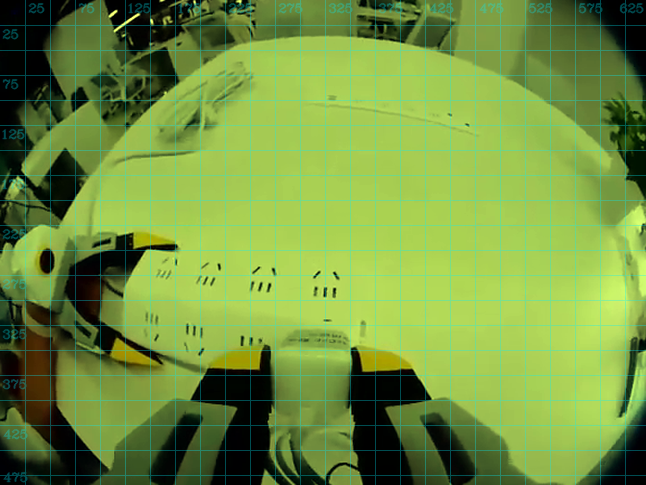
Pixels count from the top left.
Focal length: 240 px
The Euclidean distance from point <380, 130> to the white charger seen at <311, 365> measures 0.310m.
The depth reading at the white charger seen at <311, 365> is 0.092m.
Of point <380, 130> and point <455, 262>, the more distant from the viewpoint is point <380, 130>.
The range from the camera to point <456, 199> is 0.242m.
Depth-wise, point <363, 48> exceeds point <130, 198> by 0.294m.
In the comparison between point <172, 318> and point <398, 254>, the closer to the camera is point <172, 318>.
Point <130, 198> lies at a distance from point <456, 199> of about 0.439m.
